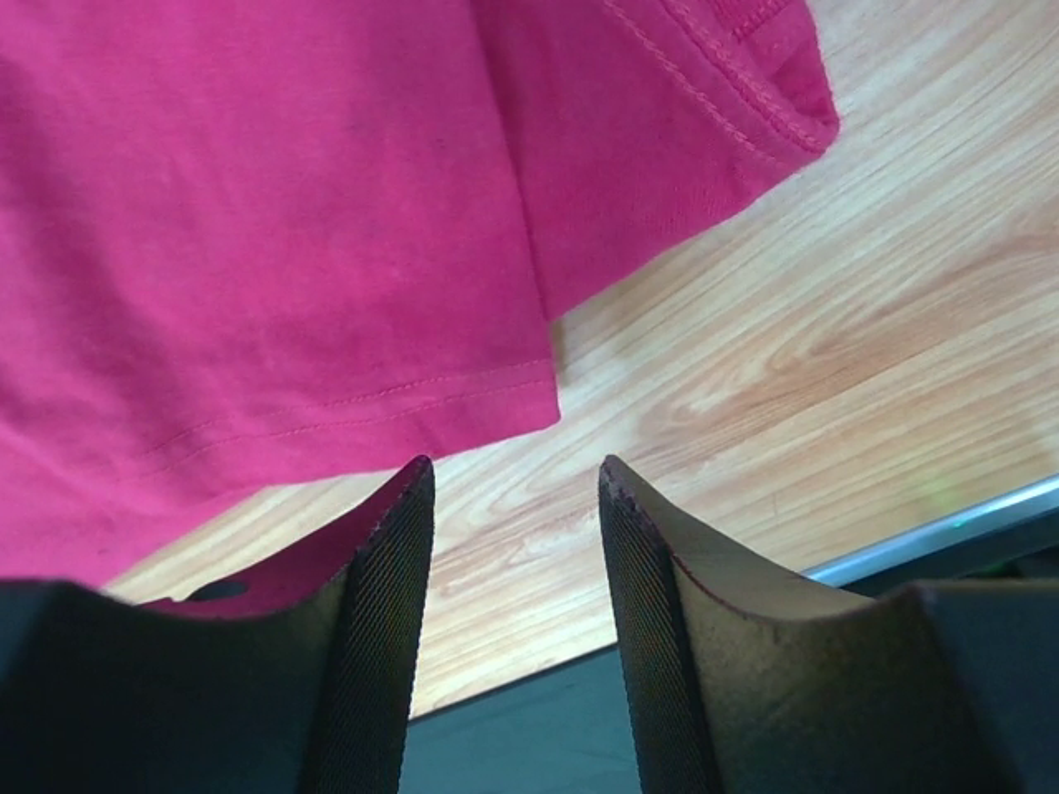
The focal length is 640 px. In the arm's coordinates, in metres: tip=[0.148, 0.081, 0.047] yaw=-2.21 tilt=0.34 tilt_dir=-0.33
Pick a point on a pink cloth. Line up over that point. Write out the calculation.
Pink cloth: at (300, 227)
Where the gripper would land: (527, 430)
Gap right in the image: about -0.053 m
Gap up in the image: about 0.051 m
Image right, in the arm's axes = (cos(yaw), sin(yaw)) = (cos(-2.21), sin(-2.21)) = (-0.597, -0.803)
Image up, in the arm's axes = (-sin(yaw), cos(yaw)) = (0.803, -0.597)
Move = gap right * image right + gap up * image up = -0.053 * (-0.597, -0.803) + 0.051 * (0.803, -0.597) = (0.073, 0.012) m
Goal = tip + move = (0.148, 0.081) + (0.073, 0.012) = (0.221, 0.093) m
Distance to move = sqrt(0.073^2 + 0.012^2) = 0.074 m
Lined up already (within 0.02 m)? 0.074 >= 0.02, so no
